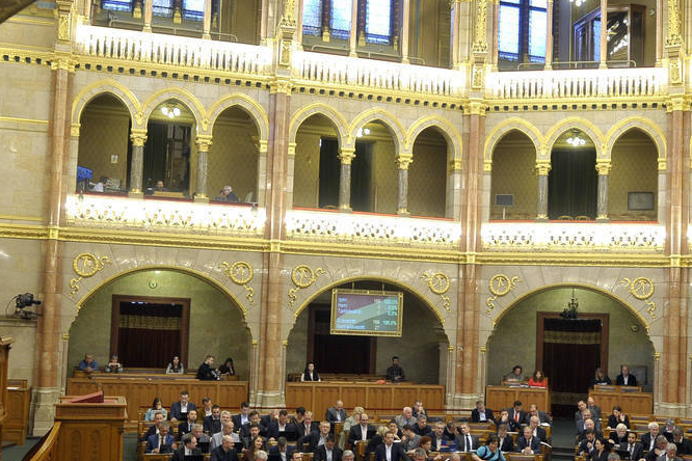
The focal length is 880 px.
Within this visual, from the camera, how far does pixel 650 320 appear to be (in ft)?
68.9

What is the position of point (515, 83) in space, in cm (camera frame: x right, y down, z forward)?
(433, -372, 2249)

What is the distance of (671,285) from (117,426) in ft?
47.4

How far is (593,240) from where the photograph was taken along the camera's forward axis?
21710 millimetres

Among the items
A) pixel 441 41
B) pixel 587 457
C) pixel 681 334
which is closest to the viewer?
pixel 587 457

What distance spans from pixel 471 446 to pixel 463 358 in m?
5.25

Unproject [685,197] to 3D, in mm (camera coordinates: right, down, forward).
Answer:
(8175, -786, 21000)

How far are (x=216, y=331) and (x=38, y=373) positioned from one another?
5263mm

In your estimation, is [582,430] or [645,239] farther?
[645,239]

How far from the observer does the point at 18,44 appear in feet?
66.8

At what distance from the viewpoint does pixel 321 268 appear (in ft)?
70.4

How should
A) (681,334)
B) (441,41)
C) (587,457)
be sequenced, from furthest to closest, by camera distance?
(441,41) → (681,334) → (587,457)

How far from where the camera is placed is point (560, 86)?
73.1ft

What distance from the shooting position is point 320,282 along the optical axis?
2140cm

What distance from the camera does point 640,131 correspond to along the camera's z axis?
77.4 ft

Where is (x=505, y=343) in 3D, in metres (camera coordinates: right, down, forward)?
(4.64, 3.27, 25.31)

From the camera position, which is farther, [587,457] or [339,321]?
[339,321]

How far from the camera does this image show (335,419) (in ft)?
60.0

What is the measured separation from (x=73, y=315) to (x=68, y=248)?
150cm

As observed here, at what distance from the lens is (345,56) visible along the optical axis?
2288cm

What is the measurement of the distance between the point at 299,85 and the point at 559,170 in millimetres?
8186

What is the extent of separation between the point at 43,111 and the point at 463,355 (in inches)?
449

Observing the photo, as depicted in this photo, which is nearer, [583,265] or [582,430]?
[582,430]
